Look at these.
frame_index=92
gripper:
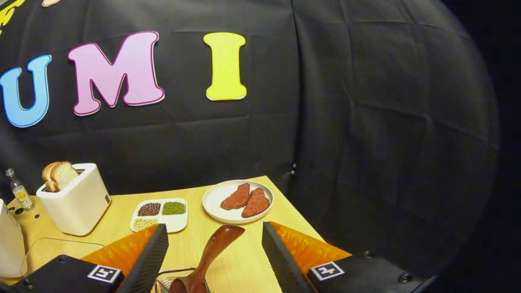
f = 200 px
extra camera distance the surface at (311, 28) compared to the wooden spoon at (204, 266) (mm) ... 523
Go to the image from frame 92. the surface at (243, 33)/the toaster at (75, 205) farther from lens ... surface at (243, 33)
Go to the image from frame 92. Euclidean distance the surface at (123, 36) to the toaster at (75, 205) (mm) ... 646
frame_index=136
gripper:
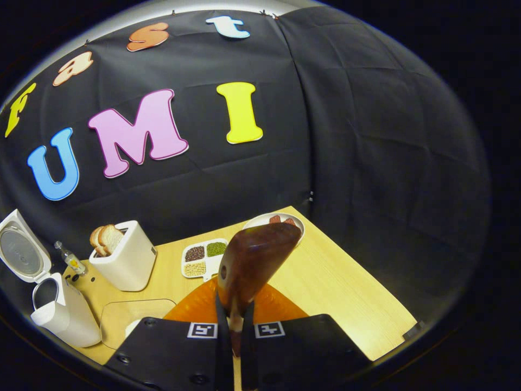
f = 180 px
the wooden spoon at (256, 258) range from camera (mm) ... 71
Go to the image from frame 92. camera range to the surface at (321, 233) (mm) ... 818
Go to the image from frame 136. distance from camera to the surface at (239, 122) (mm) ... 632
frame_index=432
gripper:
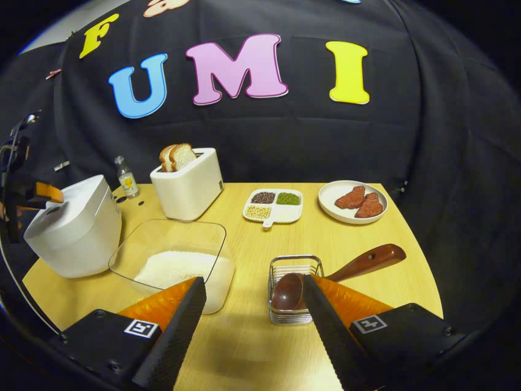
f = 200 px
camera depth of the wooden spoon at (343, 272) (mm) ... 185
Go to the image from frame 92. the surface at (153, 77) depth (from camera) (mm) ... 546
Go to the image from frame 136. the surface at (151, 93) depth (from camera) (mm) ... 442
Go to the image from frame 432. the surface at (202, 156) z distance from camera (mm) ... 544
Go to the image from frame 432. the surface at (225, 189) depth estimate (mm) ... 685
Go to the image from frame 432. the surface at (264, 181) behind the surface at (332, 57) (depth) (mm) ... 298
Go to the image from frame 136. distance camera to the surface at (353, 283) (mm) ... 317
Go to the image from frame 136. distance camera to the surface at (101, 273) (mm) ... 276
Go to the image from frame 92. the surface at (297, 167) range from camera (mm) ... 927
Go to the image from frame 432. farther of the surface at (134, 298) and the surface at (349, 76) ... surface at (349, 76)
